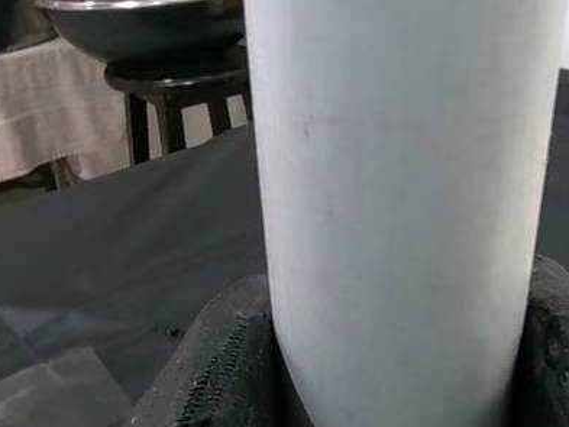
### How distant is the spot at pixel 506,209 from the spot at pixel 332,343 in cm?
2.4

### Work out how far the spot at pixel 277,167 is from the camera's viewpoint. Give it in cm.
6.4

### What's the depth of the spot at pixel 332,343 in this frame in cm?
6.6

